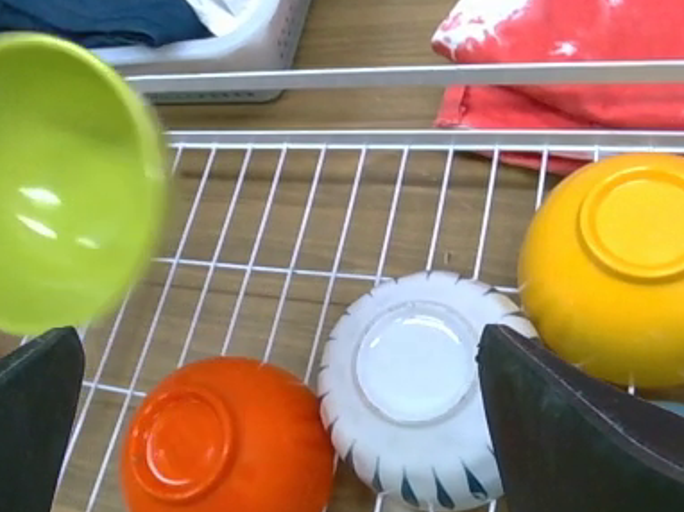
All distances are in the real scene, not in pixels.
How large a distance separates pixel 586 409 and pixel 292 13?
445mm

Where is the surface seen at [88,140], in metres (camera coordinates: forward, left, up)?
(0.282, 0.104, 0.047)

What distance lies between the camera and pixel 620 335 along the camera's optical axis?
0.987 ft

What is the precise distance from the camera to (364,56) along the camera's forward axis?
1.690 ft

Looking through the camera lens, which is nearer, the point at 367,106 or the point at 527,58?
the point at 527,58

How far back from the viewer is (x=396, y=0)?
1.737 feet

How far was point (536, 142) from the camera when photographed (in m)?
0.388

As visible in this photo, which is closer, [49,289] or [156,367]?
[49,289]

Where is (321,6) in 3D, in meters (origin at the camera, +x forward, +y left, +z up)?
(0.551, 0.017, 0.197)

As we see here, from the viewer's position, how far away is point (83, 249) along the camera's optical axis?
0.922 ft

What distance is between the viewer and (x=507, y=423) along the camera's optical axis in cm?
13.1

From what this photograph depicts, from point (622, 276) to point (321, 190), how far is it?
0.762ft

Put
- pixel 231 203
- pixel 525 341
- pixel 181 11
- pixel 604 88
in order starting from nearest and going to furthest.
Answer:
pixel 525 341, pixel 604 88, pixel 181 11, pixel 231 203

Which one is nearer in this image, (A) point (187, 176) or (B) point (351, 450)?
(B) point (351, 450)

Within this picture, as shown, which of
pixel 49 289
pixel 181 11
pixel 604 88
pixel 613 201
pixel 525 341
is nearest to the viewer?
pixel 525 341

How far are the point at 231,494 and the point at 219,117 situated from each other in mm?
314

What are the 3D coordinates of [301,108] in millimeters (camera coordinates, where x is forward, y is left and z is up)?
(512, 30, 108)

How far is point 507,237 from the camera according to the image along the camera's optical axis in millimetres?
423

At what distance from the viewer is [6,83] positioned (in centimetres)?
27.0

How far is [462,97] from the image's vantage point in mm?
434

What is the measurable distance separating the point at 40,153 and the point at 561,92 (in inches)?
10.73

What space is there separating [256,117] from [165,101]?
0.260 feet

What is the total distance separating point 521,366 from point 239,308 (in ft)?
1.146
